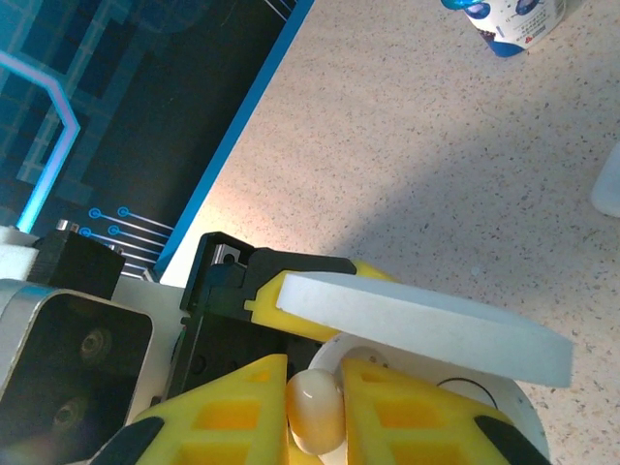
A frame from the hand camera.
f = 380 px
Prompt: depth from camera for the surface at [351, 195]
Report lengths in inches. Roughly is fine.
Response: 17 inches

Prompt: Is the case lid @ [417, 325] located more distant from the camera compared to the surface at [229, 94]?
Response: no

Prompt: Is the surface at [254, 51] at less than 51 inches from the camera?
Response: yes

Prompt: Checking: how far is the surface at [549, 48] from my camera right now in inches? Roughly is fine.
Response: 13 inches

